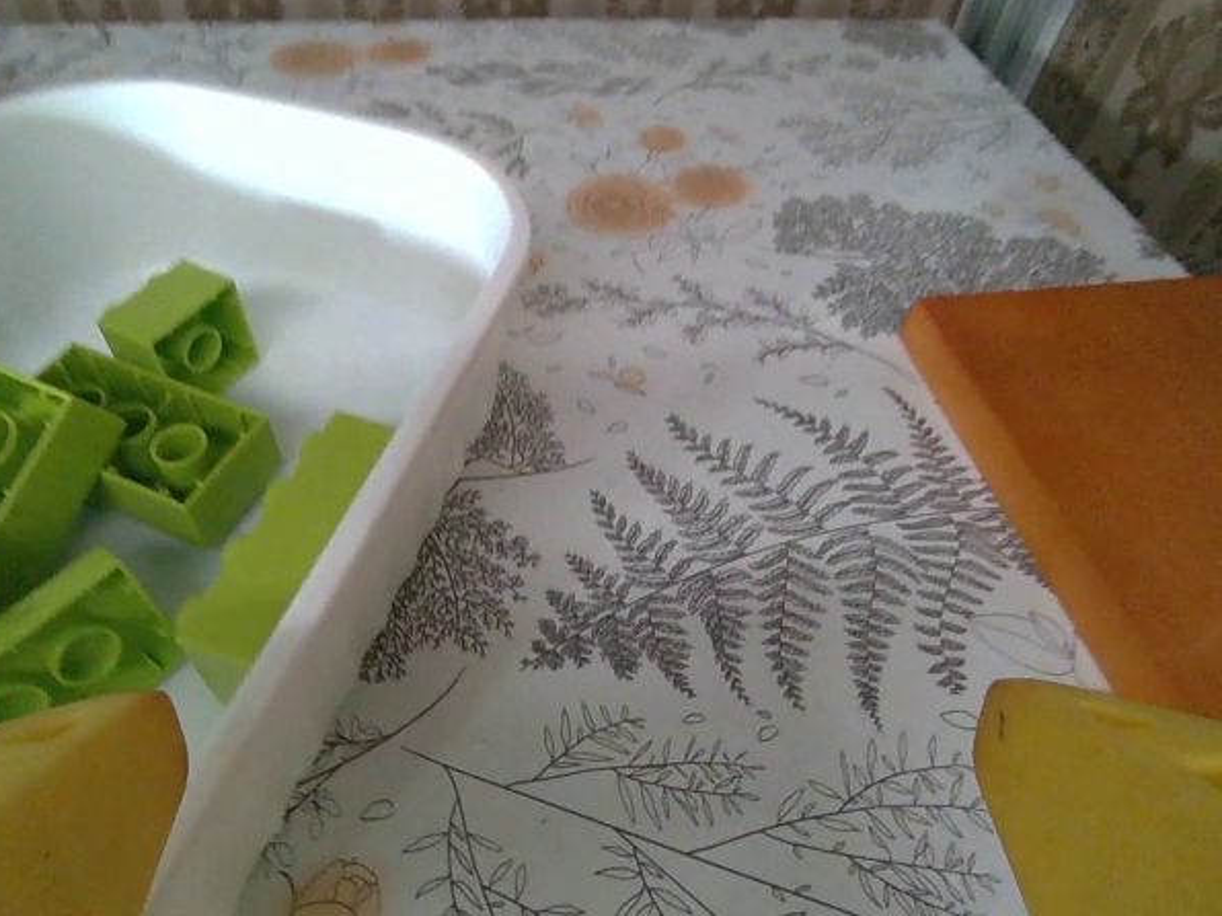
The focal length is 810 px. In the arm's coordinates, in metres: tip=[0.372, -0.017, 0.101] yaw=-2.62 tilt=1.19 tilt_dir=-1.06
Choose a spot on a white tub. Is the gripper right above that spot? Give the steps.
White tub: at (370, 243)
Going straight down, the gripper lands at: (561, 904)
Gap right in the image ≈ -0.059 m
Gap up in the image ≈ 0.169 m
Image right, in the arm's axes = (cos(yaw), sin(yaw)) = (cos(-2.62), sin(-2.62)) = (-0.867, -0.498)
Image up, in the arm's axes = (-sin(yaw), cos(yaw)) = (0.498, -0.867)
Move = gap right × image right + gap up × image up = -0.059 × (-0.867, -0.498) + 0.169 × (0.498, -0.867) = (0.135, -0.117) m
Goal = tip + move = (0.372, -0.017) + (0.135, -0.117) = (0.507, -0.134) m
Length of the move = √(0.135² + (-0.117)²) = 0.179 m
Lined up (within 0.02 m)? 0.179 ≥ 0.02, so no
